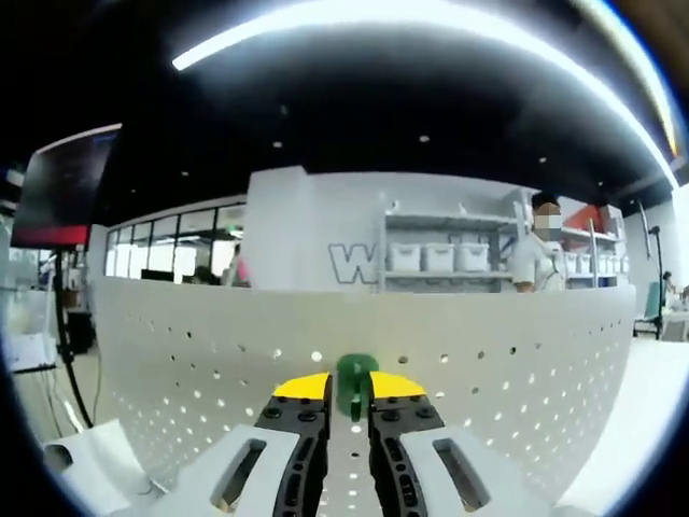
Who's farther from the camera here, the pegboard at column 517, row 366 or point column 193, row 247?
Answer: Point column 193, row 247
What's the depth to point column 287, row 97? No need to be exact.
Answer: 1.7 metres
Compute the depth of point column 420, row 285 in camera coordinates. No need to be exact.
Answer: 2.4 metres
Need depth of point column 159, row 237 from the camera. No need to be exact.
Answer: 3.5 metres
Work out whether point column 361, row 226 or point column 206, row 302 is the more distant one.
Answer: Point column 361, row 226
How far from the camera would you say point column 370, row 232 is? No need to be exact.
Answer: 2.6 metres
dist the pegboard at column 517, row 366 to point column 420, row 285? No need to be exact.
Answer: 2.4 metres
